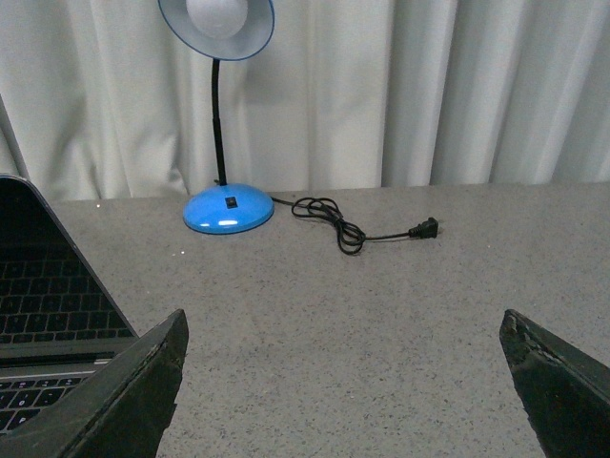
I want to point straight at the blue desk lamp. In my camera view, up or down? Up
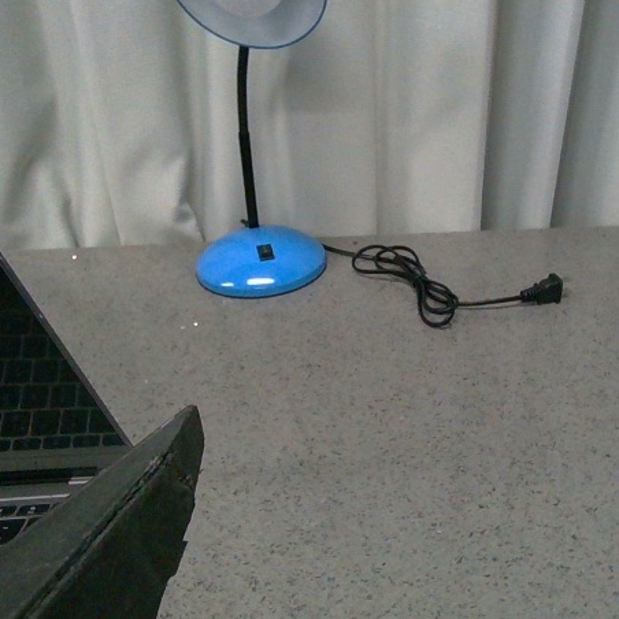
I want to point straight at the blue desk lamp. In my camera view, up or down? Up
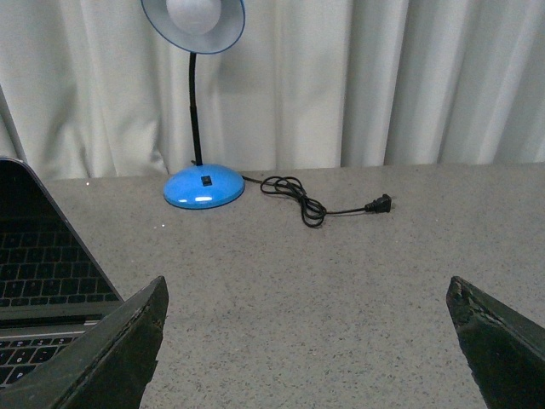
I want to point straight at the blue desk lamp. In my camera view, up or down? Up
